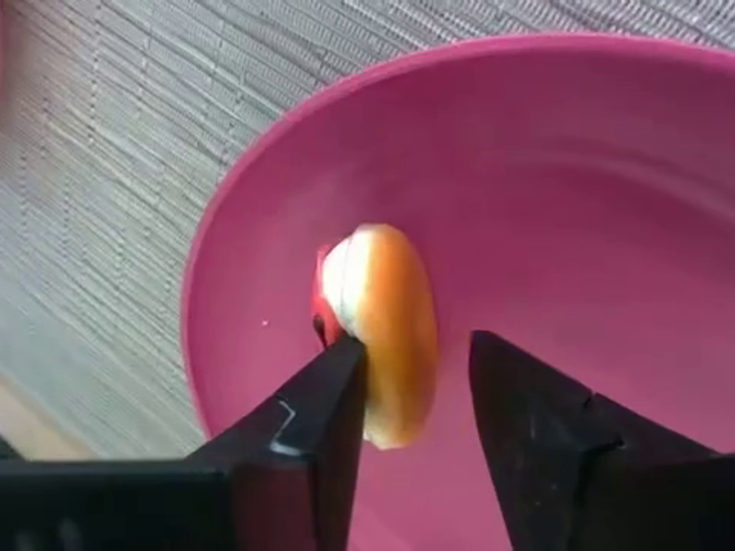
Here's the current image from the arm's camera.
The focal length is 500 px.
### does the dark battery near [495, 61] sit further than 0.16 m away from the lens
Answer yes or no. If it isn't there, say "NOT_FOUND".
NOT_FOUND

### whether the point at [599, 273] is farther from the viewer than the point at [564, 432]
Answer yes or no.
Yes.

